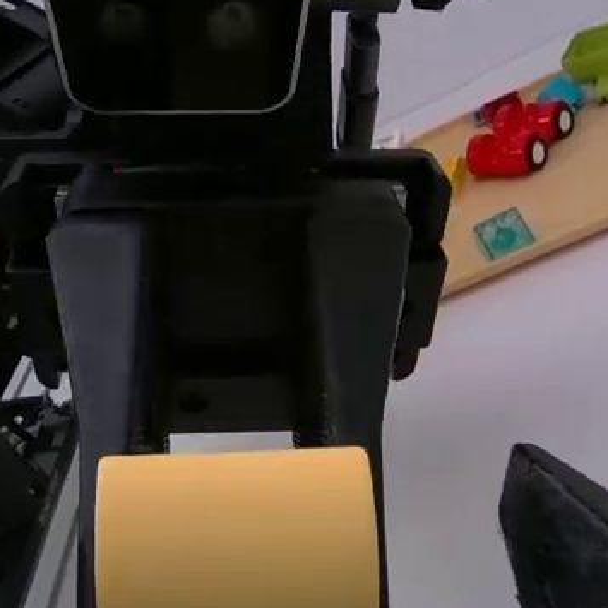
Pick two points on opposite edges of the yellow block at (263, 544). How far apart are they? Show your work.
Physical size ≈ 3.0 cm
Endpoints: (96, 544), (375, 544)
Size in pixels = 375 − 96 = 279 px
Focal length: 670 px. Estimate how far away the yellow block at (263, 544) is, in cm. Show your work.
Depth = focal length × physical size ÷ size in pixels = 670 × 3.0 ÷ 279 = 7.2 cm
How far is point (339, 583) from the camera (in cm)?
7.1
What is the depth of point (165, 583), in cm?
7.1
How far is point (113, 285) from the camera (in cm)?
11.9
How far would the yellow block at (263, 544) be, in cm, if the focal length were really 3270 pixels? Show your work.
Depth = focal length × physical size ÷ size in pixels = 3270 × 3.0 ÷ 279 = 35.2 cm
